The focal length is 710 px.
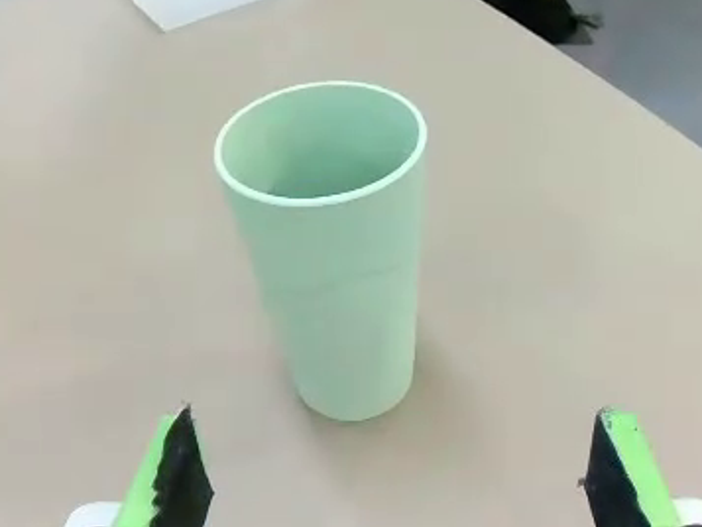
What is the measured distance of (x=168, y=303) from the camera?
447mm

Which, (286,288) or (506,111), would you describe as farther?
(506,111)

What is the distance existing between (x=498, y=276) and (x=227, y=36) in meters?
0.430

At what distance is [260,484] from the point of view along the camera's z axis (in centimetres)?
35.1

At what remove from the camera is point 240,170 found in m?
0.299

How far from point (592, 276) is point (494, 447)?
0.140 metres

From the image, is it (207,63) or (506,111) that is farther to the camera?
(207,63)

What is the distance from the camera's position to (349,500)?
0.341 metres

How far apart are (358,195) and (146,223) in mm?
295

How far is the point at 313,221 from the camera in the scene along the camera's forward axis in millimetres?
261

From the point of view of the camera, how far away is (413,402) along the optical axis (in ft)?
1.245

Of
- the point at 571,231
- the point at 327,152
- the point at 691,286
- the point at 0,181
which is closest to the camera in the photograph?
the point at 327,152

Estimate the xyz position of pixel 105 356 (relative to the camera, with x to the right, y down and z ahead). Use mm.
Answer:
(-151, 58, 419)

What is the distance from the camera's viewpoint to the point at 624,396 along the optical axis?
14.42 inches

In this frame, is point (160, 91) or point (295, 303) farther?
point (160, 91)

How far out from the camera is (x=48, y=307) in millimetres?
452

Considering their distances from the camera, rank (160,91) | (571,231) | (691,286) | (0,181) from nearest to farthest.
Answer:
(691,286) < (571,231) < (0,181) < (160,91)

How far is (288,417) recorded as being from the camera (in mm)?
379

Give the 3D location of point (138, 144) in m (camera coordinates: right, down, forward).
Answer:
(-0.182, -0.099, 0.584)

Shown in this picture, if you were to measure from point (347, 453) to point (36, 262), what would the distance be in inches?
10.84

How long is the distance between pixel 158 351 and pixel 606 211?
31.1 centimetres

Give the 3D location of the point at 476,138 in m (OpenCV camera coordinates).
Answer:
(0.098, -0.097, 0.545)

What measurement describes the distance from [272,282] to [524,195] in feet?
0.831
